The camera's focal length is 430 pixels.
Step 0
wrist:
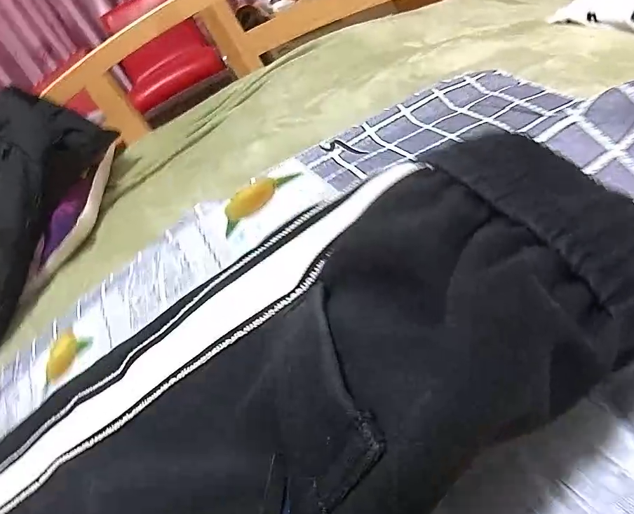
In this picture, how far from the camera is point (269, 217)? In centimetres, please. 35.1 centimetres
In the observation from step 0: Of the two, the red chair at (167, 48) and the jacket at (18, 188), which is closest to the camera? the jacket
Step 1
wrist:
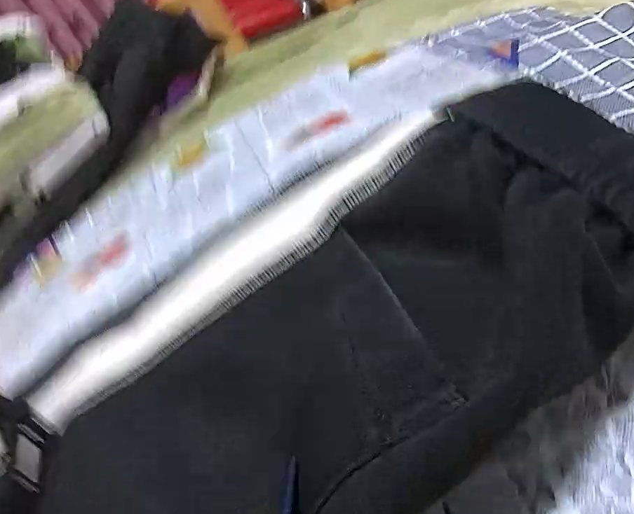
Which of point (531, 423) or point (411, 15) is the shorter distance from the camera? point (531, 423)
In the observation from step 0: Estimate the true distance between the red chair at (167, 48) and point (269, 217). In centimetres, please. 172.6 centimetres
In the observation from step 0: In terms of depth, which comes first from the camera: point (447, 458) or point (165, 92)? point (447, 458)
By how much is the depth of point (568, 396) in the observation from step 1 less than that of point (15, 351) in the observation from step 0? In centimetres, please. 31.9 centimetres
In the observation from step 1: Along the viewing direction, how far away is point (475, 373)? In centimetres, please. 12.1 centimetres
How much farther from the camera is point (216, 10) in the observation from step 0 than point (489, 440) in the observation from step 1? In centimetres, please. 66.2 centimetres
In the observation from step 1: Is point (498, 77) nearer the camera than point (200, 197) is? yep
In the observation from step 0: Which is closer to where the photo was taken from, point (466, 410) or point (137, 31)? point (466, 410)
